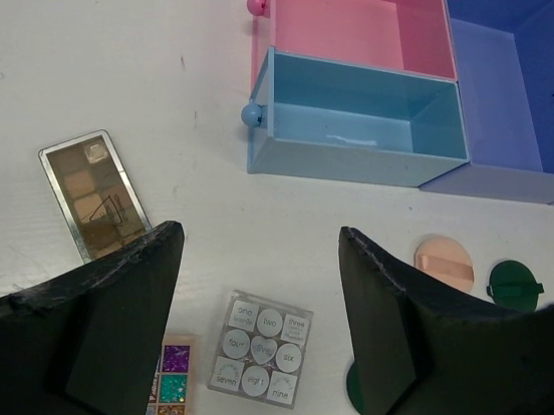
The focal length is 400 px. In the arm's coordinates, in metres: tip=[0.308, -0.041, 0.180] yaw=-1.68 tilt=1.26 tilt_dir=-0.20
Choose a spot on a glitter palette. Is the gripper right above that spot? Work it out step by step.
Glitter palette: at (170, 396)
Going straight down, the gripper lands at: (208, 287)
Gap right in the picture: about -0.022 m
Gap up in the picture: about -0.074 m
Picture right, in the arm's axes = (cos(yaw), sin(yaw)) = (cos(-1.68), sin(-1.68)) = (-0.109, -0.994)
Picture up, in the arm's axes = (-sin(yaw), cos(yaw)) = (0.994, -0.109)
Move = gap right * picture right + gap up * picture up = -0.022 * (-0.109, -0.994) + (-0.074) * (0.994, -0.109) = (-0.071, 0.030) m
Goal = tip + move = (0.308, -0.041) + (-0.071, 0.030) = (0.237, -0.011) m
Length of the move = sqrt((-0.071)^2 + 0.030^2) = 0.077 m
Lined up (within 0.02 m)? 0.077 >= 0.02, so no
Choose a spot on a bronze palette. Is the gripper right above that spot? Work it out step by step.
Bronze palette: at (105, 217)
Going straight down, the gripper lands at: (208, 287)
Gap right in the picture: about -0.080 m
Gap up in the picture: about 0.047 m
Picture right, in the arm's axes = (cos(yaw), sin(yaw)) = (cos(-1.68), sin(-1.68)) = (-0.109, -0.994)
Picture up, in the arm's axes = (-sin(yaw), cos(yaw)) = (0.994, -0.109)
Move = gap right * picture right + gap up * picture up = -0.080 * (-0.109, -0.994) + 0.047 * (0.994, -0.109) = (0.055, 0.074) m
Goal = tip + move = (0.308, -0.041) + (0.055, 0.074) = (0.363, 0.033) m
Length of the move = sqrt(0.055^2 + 0.074^2) = 0.092 m
Lined up (within 0.02 m)? 0.092 >= 0.02, so no
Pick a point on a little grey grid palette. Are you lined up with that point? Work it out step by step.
Little grey grid palette: at (257, 366)
Going straight down, the gripper lands at: (208, 287)
Gap right in the picture: about 0.037 m
Gap up in the picture: about -0.055 m
Picture right, in the arm's axes = (cos(yaw), sin(yaw)) = (cos(-1.68), sin(-1.68)) = (-0.109, -0.994)
Picture up, in the arm's axes = (-sin(yaw), cos(yaw)) = (0.994, -0.109)
Move = gap right * picture right + gap up * picture up = 0.037 * (-0.109, -0.994) + (-0.055) * (0.994, -0.109) = (-0.059, -0.031) m
Goal = tip + move = (0.308, -0.041) + (-0.059, -0.031) = (0.249, -0.072) m
Length of the move = sqrt((-0.059)^2 + (-0.031)^2) = 0.067 m
Lined up (within 0.02 m)? 0.067 >= 0.02, so no
